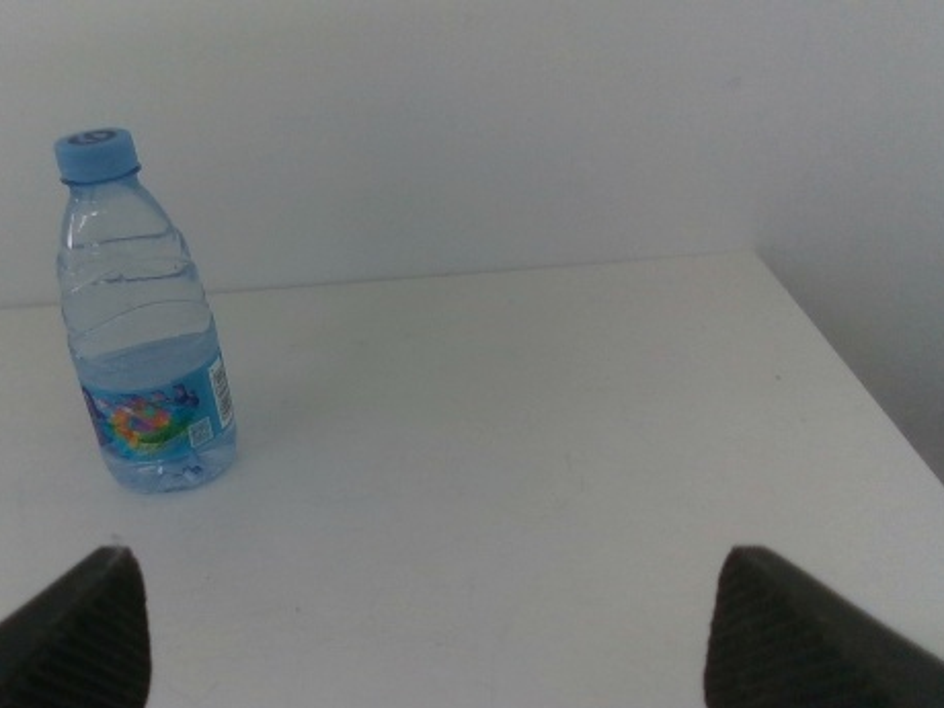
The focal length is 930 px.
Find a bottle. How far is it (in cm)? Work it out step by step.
Location: (140, 321)
Opposite edges: (91, 132), (180, 488)
Span in pixels = sqrt((180 - 91)^2 + (488 - 132)^2) = 367 px
Actual span ≈ 16.8 cm
Distance = focal length * actual span / span in pixels = 930 * 16.8 / 367 = 42.6 cm
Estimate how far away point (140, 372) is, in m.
0.418
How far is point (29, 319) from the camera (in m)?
0.645
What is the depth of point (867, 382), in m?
0.689
